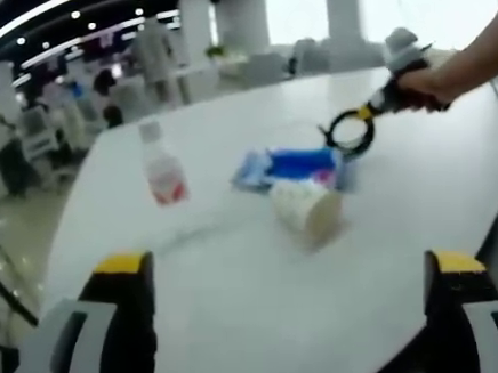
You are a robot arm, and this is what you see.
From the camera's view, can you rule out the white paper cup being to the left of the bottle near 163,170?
yes
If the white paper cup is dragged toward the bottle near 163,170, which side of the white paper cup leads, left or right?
left
